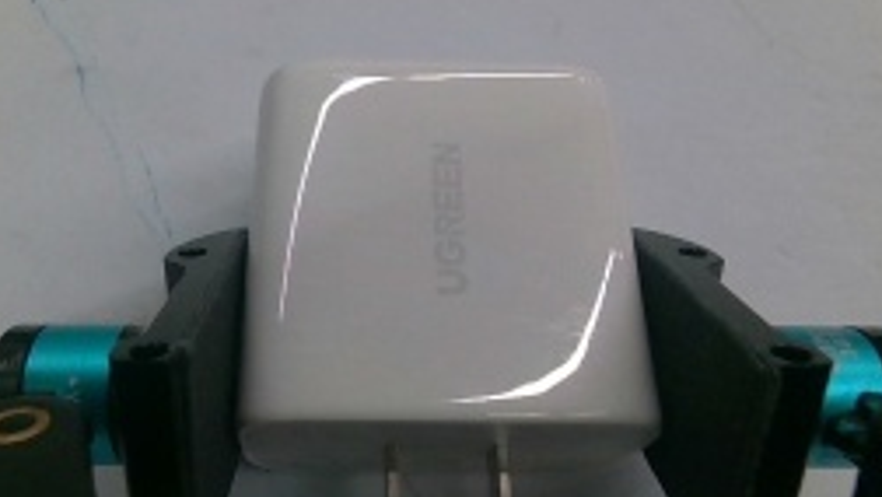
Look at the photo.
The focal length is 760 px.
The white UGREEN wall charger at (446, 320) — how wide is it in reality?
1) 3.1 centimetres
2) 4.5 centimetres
2
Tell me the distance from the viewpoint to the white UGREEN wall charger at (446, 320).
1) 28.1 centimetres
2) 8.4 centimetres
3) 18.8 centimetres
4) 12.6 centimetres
2
